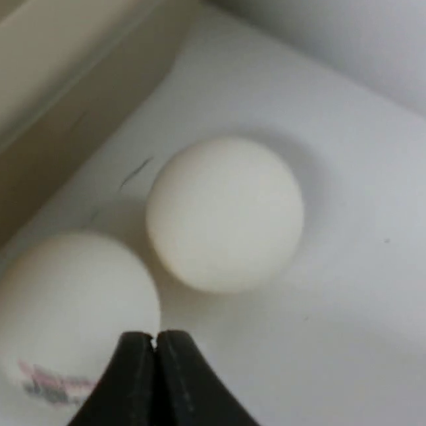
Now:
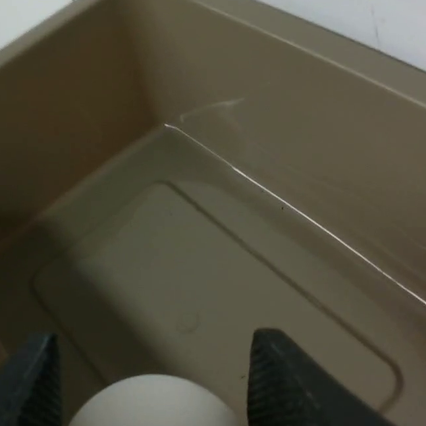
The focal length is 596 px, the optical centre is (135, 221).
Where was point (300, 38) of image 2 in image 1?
out of view
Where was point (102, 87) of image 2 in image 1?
out of view
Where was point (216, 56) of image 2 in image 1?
out of view
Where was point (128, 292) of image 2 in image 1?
out of view
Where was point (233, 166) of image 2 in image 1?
out of view
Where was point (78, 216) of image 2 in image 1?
out of view
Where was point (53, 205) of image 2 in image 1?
out of view
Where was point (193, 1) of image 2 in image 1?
out of view
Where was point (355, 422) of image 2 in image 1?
on the gripper
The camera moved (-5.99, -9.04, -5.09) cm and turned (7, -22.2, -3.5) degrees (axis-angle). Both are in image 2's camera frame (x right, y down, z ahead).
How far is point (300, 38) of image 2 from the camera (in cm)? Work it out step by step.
Same point in image 1: out of view, so can't triangulate
Depth by eye ≈ 25.7 cm
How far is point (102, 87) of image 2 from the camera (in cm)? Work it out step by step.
Same point in image 1: out of view, so can't triangulate
Depth by eye ≈ 35.7 cm
